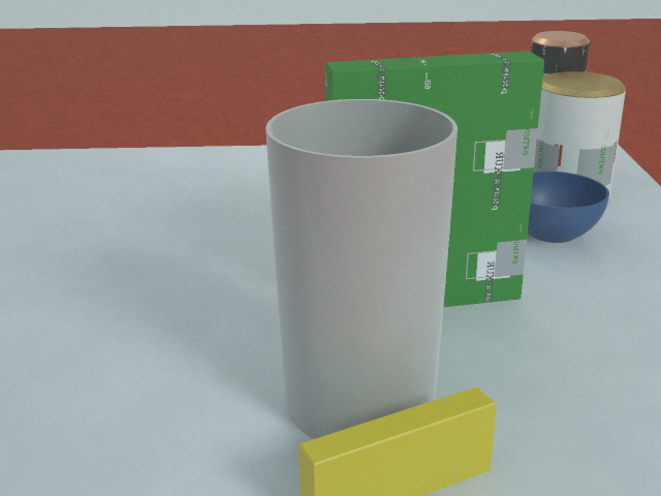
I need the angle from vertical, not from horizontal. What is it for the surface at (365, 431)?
About 90 deg.
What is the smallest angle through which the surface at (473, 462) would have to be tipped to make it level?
About 90 deg.
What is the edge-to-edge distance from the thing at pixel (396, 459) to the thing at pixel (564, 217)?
About 10.4 in.
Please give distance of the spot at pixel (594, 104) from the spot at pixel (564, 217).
About 4.4 in.
